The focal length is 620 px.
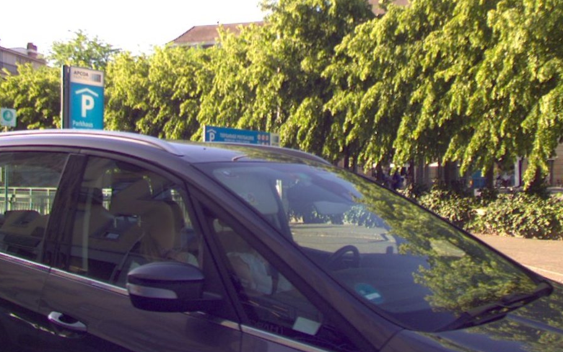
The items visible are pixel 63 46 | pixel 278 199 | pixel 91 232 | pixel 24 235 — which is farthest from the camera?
pixel 63 46

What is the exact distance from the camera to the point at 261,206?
3.12m

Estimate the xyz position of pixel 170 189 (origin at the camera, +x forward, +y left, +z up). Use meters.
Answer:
(2.40, 0.44, -0.05)

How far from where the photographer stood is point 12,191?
2.92 meters

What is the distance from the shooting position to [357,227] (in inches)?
137

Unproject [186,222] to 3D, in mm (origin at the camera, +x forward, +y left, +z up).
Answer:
(4287, 670, -317)

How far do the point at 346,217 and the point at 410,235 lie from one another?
0.40m

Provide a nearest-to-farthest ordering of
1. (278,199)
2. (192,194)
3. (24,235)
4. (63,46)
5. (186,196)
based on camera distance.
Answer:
(186,196)
(192,194)
(278,199)
(24,235)
(63,46)

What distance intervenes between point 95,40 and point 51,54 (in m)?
6.06

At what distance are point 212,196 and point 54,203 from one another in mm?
2571

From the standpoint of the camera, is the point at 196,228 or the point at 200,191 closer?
the point at 200,191

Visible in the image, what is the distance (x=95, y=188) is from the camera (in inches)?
125

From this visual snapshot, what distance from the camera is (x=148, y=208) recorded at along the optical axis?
14.8 ft

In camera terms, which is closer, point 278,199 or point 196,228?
point 278,199

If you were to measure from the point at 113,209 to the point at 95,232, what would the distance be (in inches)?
51.8

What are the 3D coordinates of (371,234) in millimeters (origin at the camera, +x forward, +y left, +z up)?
(3503, -487, -314)

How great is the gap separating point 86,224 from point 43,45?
51.0 m

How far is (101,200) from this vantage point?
307 centimetres

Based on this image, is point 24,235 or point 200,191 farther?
point 24,235

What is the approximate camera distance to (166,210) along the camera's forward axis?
14.2 ft

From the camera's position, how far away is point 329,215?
347 cm

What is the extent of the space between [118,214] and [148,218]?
5.30ft

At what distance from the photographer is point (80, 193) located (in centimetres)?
299
